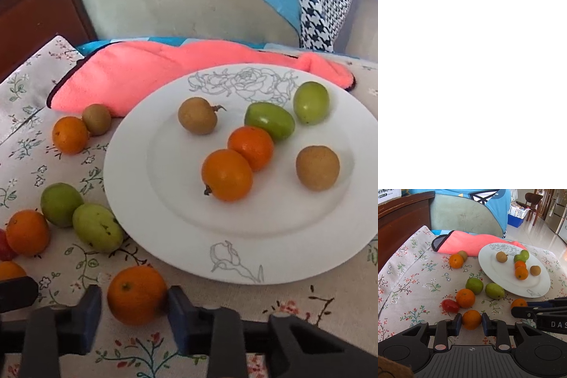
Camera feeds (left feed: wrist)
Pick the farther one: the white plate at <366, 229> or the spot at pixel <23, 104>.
The spot at pixel <23, 104>
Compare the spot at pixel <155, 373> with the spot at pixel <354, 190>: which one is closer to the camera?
The spot at pixel <155, 373>
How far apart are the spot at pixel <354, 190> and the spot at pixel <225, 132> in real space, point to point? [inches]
4.1 in
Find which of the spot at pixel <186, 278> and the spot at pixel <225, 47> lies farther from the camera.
The spot at pixel <225, 47>
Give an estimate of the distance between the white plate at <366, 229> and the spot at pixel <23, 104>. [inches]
14.4 in
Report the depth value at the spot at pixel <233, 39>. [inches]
15.1 in
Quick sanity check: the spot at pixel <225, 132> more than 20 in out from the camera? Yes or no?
No
